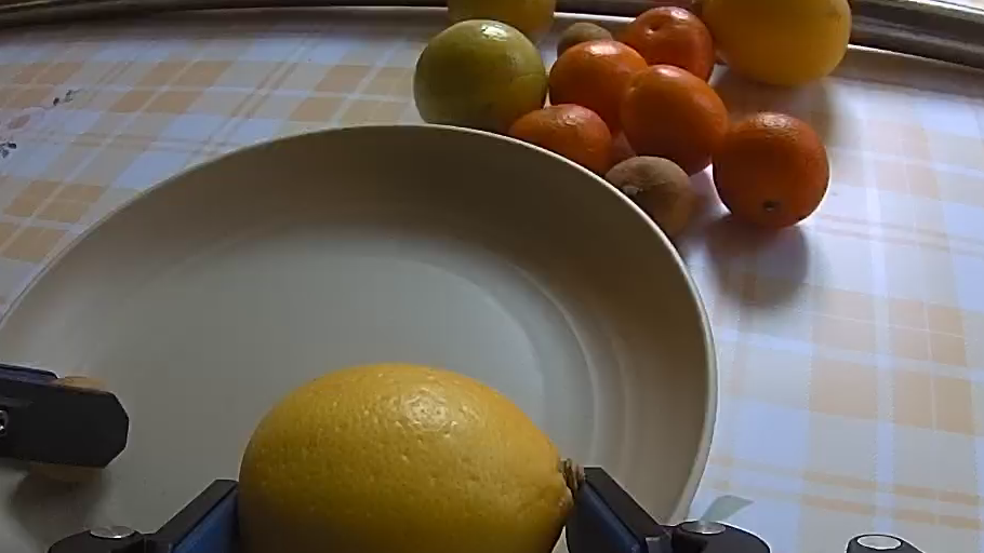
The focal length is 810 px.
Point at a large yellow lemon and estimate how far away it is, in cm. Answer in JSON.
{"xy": [402, 500], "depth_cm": 11.6}
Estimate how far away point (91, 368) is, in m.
0.23
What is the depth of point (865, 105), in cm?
29.1
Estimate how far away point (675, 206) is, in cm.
23.3
